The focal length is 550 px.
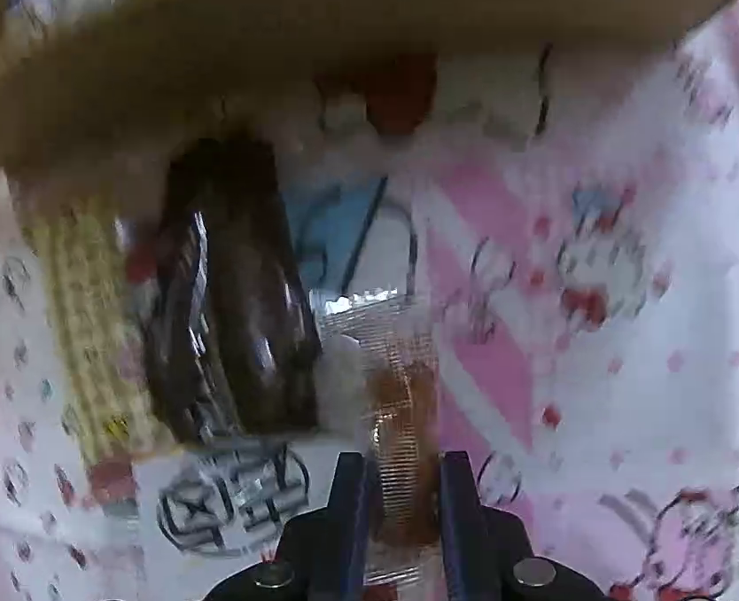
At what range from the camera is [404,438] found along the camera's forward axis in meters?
0.127

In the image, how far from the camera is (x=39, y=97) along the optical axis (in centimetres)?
11.4

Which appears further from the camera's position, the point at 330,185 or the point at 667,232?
the point at 330,185

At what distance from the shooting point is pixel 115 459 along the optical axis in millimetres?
143

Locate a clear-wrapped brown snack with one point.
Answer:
[404, 423]

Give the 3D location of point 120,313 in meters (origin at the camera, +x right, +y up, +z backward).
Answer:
(-0.073, -0.003, -0.149)

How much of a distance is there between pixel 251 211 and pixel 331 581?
0.103 metres

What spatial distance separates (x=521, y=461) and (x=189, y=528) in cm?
9.3

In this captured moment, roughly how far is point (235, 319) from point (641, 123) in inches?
4.83

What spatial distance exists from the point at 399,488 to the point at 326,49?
4.35 inches

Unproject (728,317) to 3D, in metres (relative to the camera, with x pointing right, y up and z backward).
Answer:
(0.087, -0.003, -0.113)

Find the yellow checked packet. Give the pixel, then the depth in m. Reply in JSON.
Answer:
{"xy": [89, 308], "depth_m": 0.152}

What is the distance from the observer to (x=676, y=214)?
0.399ft

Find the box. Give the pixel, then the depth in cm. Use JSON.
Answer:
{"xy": [283, 16], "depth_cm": 9.9}

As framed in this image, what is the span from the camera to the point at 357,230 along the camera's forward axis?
151 mm

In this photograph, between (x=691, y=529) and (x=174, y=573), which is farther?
(x=174, y=573)

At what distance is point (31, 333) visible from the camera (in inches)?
7.49

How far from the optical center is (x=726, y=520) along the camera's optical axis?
10.4cm

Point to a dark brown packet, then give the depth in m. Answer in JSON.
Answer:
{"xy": [231, 318], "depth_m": 0.145}

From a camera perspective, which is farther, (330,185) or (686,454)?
(330,185)

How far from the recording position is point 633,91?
13.1 cm
